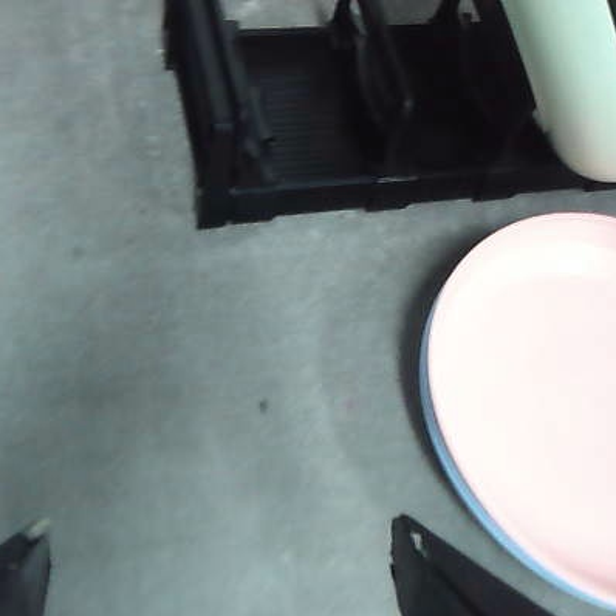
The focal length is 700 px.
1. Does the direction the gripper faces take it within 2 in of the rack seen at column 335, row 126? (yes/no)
No
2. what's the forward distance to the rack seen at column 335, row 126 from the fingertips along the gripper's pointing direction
~31.4 cm
